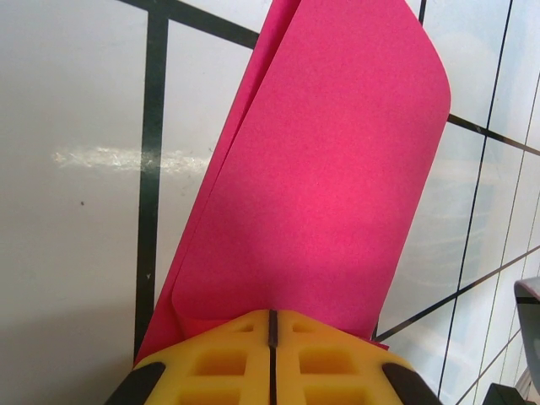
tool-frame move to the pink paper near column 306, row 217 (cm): right: 1.0; up: 2.6; forward: 1.7
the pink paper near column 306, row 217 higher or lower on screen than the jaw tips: higher
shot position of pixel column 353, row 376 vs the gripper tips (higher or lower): lower
